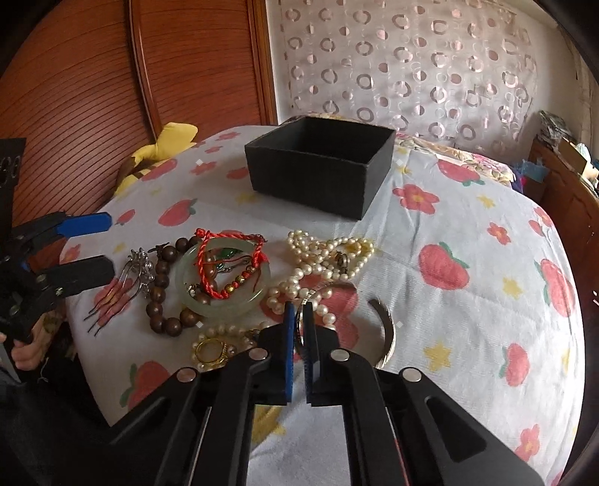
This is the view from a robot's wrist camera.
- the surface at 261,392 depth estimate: 6.4 centimetres
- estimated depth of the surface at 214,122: 93.0 centimetres
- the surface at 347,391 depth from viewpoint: 6.3 centimetres
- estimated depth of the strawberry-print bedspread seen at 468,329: 12.3 centimetres
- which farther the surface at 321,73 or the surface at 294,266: the surface at 321,73
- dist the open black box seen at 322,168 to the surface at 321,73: 212.0 centimetres
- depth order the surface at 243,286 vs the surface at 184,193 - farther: the surface at 184,193
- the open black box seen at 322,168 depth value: 18.4 centimetres
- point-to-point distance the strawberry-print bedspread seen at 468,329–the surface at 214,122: 117.7 centimetres
